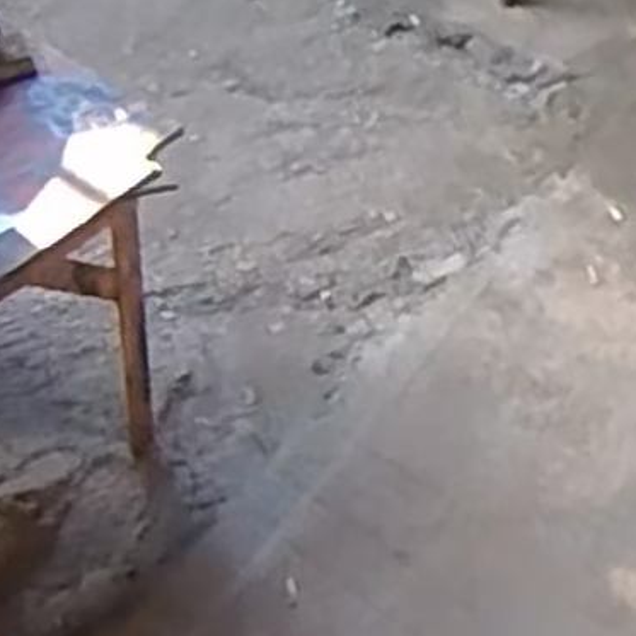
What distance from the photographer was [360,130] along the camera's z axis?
2.579 metres

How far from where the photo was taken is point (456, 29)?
2.801 meters

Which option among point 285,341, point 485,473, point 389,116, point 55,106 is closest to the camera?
point 55,106

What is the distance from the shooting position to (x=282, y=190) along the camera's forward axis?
250.6 centimetres

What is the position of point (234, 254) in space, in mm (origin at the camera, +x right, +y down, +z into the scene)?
(-155, -117, 2391)

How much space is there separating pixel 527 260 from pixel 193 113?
78.3 centimetres

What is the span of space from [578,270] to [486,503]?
53.0 cm

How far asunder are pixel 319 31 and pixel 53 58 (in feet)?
3.699

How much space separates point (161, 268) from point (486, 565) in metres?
0.837

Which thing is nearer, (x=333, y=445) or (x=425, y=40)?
(x=333, y=445)

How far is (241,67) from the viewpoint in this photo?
277.7cm

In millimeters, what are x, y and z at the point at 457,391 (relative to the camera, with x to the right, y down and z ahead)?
(225, 117, 2123)

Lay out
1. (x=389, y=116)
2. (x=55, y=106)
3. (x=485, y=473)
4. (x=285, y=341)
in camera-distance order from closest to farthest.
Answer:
(x=55, y=106), (x=485, y=473), (x=285, y=341), (x=389, y=116)

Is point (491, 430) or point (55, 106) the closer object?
point (55, 106)

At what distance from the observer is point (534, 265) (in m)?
2.313

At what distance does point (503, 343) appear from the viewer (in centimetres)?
218.6

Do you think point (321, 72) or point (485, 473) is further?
point (321, 72)

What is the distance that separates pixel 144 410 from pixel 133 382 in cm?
5.3

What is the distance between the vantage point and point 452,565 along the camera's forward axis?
1910 millimetres

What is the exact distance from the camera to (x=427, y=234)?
7.856 ft

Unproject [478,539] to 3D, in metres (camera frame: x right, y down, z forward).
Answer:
(0.232, 0.322, 1.933)

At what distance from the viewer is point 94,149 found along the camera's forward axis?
167.4cm

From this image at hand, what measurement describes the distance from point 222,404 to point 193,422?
0.207 ft
